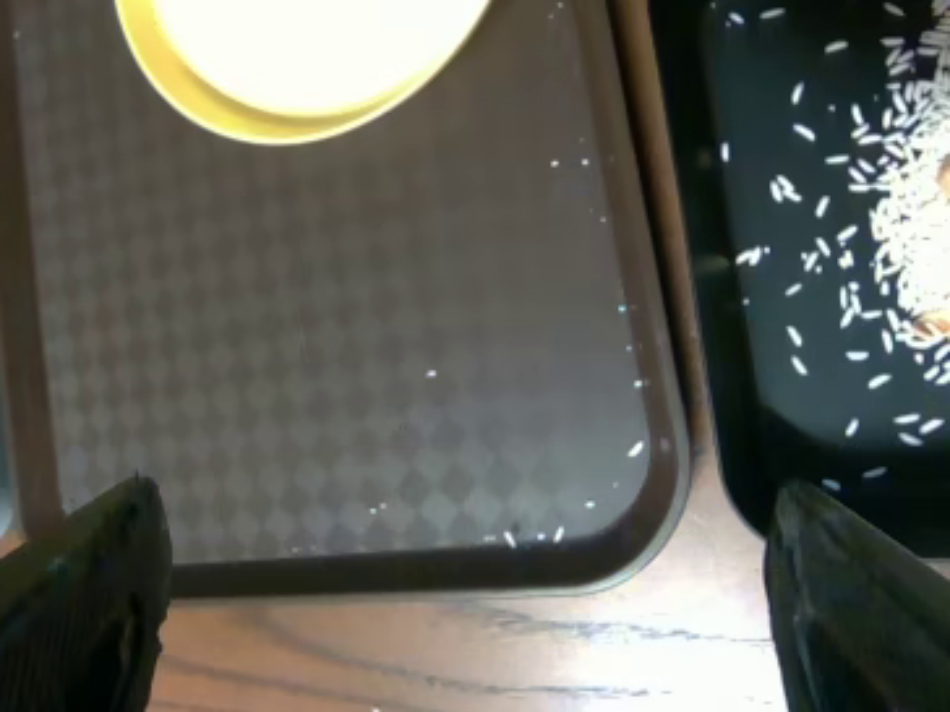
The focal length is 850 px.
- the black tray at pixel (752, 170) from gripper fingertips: 209 mm.
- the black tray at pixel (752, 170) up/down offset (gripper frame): Down 20 mm.
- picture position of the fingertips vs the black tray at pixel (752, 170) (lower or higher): Lower.
